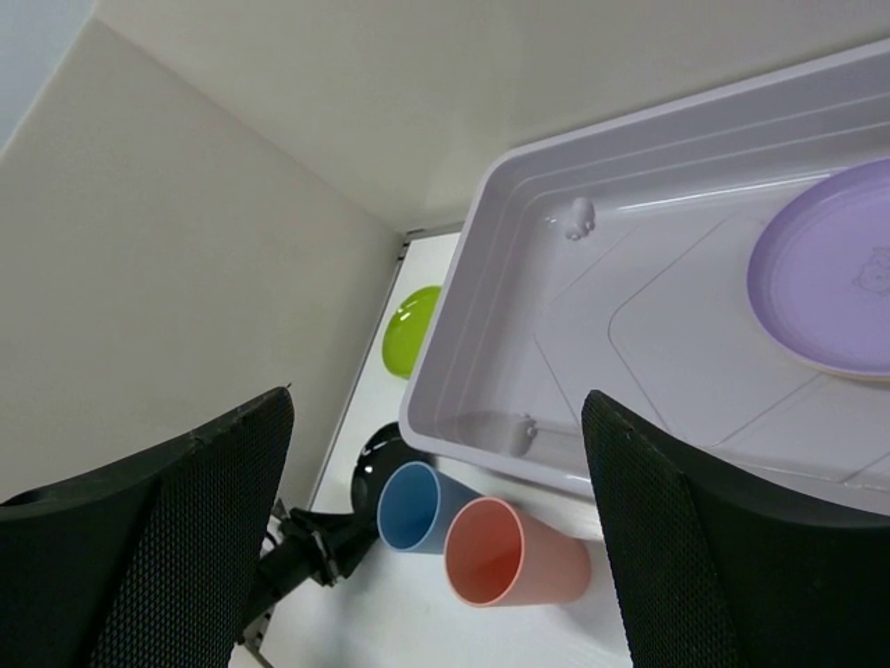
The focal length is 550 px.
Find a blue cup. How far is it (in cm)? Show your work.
Location: (422, 500)
Edges: (394, 549), (443, 473)
Span in the image = √((443 − 394)² + (549 − 473)²) = 90 px
Real span ≈ 9.1 cm
Distance from the camera = focal length × real span ÷ span in the image = 550 × 9.1 ÷ 90 = 55.6 cm
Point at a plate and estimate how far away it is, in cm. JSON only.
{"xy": [821, 258], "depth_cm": 47.3}
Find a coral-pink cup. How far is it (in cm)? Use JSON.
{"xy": [505, 557], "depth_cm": 50.9}
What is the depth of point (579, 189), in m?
0.689
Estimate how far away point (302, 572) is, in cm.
65.4
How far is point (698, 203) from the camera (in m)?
0.596
